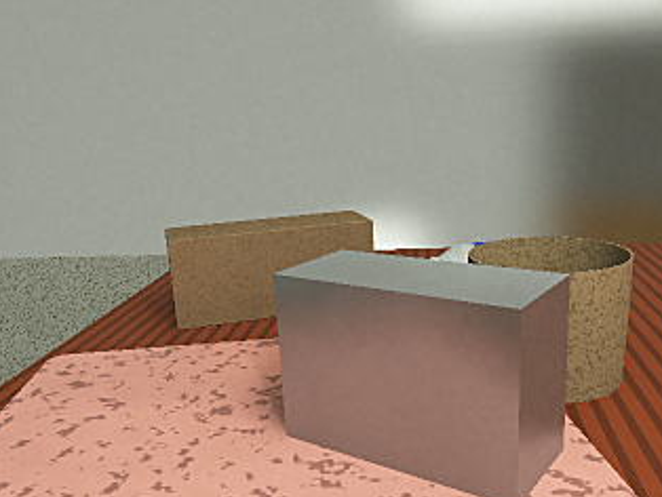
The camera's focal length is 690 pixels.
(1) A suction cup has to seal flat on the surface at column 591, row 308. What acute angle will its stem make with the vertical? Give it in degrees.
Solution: 89 deg
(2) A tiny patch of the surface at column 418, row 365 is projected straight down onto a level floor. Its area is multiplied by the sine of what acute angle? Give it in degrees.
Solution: 0 deg
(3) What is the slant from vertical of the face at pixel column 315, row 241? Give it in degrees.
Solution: 0 deg
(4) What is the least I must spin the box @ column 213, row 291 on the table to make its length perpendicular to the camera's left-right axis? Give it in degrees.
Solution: 76 deg
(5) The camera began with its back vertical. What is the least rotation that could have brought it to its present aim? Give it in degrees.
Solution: 12 deg
